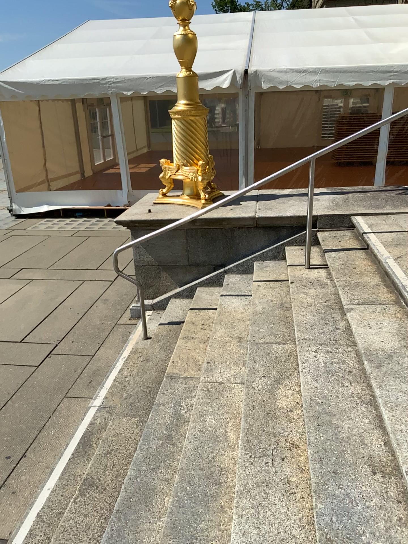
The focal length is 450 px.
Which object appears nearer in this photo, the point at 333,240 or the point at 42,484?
the point at 42,484

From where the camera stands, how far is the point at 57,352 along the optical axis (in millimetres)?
4418

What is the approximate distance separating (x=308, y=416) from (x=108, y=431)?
4.74ft

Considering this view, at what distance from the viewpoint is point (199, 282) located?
15.4 ft

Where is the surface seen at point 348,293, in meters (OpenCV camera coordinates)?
(0.96, 0.18, 2.99)

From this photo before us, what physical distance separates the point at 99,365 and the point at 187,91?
2.87 meters

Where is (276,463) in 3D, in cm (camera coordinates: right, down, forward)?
(32, 86, 198)

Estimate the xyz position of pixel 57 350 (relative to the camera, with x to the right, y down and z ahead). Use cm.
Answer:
(-144, 84, 447)

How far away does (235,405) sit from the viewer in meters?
2.54

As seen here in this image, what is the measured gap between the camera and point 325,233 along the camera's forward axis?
4.22m

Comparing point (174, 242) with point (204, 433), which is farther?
point (174, 242)

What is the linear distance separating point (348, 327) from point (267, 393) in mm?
677

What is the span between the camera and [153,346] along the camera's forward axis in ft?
12.6

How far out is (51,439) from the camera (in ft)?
10.4

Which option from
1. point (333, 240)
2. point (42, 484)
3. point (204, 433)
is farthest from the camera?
point (333, 240)

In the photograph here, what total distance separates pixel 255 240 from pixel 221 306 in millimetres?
871

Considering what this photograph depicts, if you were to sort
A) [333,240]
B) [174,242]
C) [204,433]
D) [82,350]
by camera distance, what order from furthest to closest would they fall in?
1. [174,242]
2. [82,350]
3. [333,240]
4. [204,433]

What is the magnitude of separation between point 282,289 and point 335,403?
5.54ft

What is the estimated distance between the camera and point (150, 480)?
7.48ft

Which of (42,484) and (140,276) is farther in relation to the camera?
(140,276)

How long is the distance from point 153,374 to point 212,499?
1.53 meters

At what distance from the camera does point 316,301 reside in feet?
10.5

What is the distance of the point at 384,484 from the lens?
1678 mm
